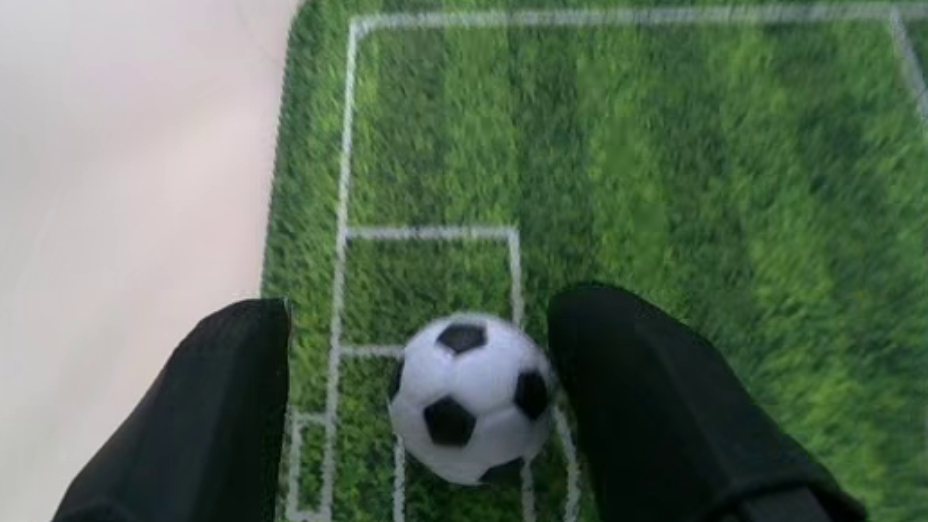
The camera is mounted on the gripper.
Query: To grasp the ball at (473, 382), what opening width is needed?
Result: The ball at (473, 382): about 23 mm.
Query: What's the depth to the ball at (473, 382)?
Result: About 94 mm from the camera.
